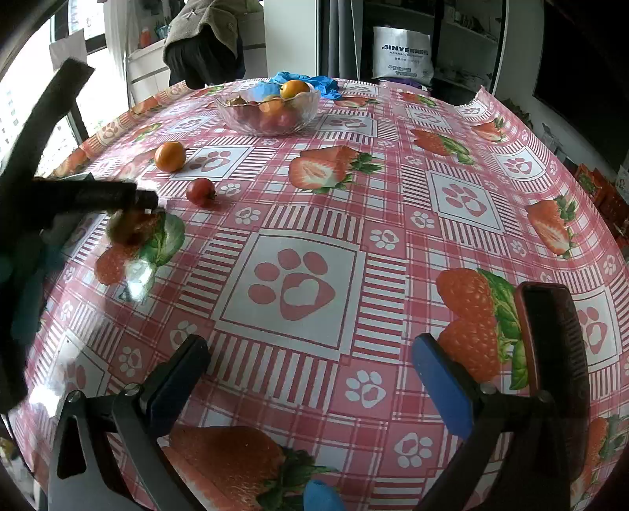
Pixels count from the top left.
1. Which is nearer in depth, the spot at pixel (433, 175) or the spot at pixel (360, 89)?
The spot at pixel (433, 175)
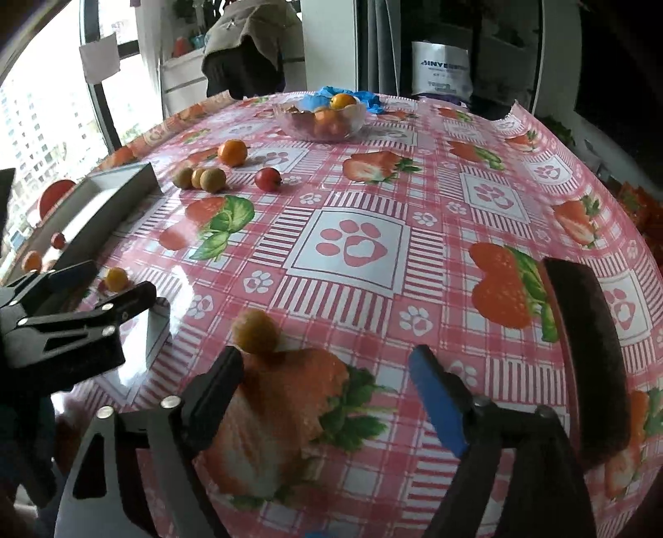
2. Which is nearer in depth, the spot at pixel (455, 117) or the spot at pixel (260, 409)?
The spot at pixel (260, 409)
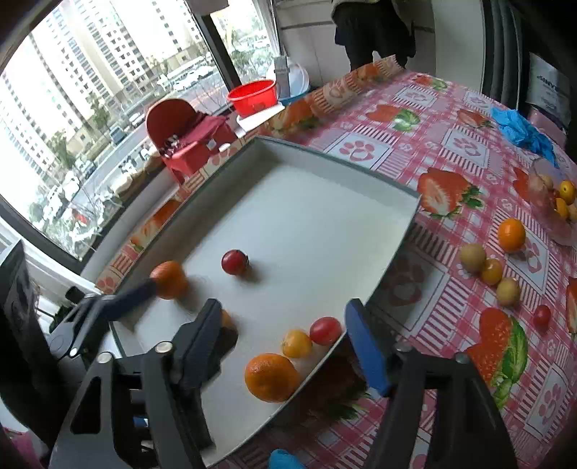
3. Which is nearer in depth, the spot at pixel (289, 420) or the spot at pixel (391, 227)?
The spot at pixel (289, 420)
